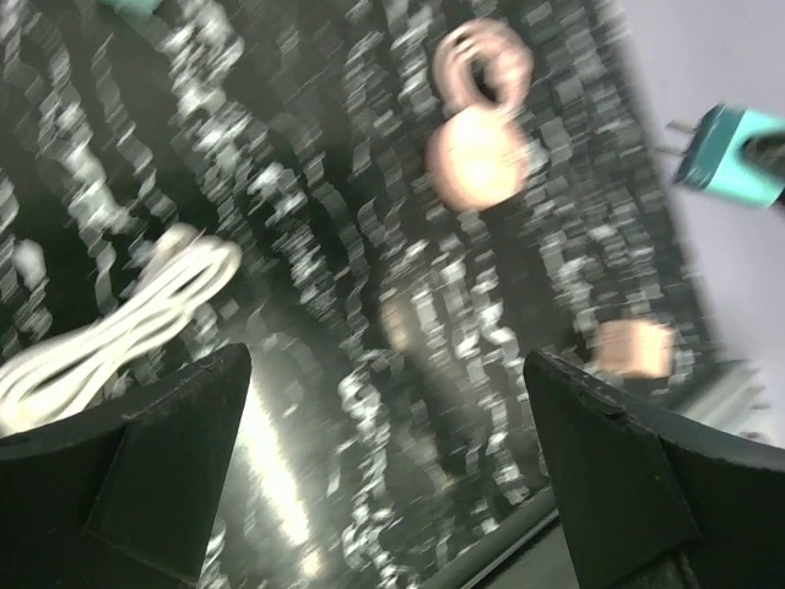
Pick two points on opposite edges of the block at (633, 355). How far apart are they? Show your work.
Actual size ~ 6.5 cm
Edges: (632, 377), (635, 319)
Apparent size = sqrt((635 - 632)**2 + (377 - 319)**2) = 58 px
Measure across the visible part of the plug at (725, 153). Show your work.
Actual size ~ 4.2 cm
Edges: (715, 192), (739, 108)
Apparent size = sqrt((739 - 715)**2 + (192 - 108)**2) = 87 px
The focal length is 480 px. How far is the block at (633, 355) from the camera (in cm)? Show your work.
Distance from the camera = focal length * actual size / apparent size = 480 * 6.5 / 58 = 53.8 cm
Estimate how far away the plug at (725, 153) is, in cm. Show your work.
Distance from the camera = focal length * actual size / apparent size = 480 * 4.2 / 87 = 23.2 cm
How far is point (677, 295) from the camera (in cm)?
66.9
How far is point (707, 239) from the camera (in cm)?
71.5
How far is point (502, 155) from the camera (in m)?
0.50
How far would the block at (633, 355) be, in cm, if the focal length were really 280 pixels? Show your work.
Distance from the camera = focal length * actual size / apparent size = 280 * 6.5 / 58 = 31.4 cm
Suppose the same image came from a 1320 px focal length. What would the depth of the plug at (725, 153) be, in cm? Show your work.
Distance from the camera = focal length * actual size / apparent size = 1320 * 4.2 / 87 = 63.7 cm
